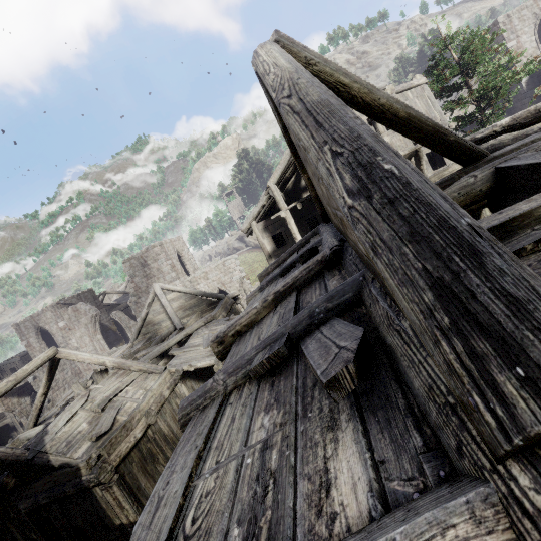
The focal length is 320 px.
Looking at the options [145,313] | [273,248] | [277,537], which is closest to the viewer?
[277,537]

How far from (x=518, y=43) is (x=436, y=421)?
35265mm

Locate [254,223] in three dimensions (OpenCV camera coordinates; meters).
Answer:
(-1.00, -3.09, 20.51)

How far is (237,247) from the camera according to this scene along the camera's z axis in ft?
208

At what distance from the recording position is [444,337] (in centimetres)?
102

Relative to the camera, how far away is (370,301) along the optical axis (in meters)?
2.48

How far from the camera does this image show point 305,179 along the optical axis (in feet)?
23.3

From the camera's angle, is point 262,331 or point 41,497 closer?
point 262,331

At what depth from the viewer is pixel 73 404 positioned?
12328 millimetres

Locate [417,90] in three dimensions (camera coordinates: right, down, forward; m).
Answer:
(7.33, -8.99, 15.49)

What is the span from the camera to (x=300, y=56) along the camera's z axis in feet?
15.0

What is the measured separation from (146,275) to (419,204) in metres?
33.4

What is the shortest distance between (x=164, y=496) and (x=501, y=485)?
2.17m

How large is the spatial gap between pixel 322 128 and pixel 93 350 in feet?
128

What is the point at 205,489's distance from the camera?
6.87 ft

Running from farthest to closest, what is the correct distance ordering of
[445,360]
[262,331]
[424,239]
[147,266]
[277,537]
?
[147,266]
[262,331]
[277,537]
[424,239]
[445,360]

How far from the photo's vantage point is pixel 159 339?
70.3ft

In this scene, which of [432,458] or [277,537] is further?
[277,537]

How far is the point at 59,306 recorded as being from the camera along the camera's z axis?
112ft

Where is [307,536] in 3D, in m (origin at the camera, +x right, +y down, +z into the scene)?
(0.15, 1.05, 1.32)

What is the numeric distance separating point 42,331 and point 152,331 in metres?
21.1

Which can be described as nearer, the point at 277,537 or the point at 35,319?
the point at 277,537

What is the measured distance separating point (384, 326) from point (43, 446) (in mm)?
12885
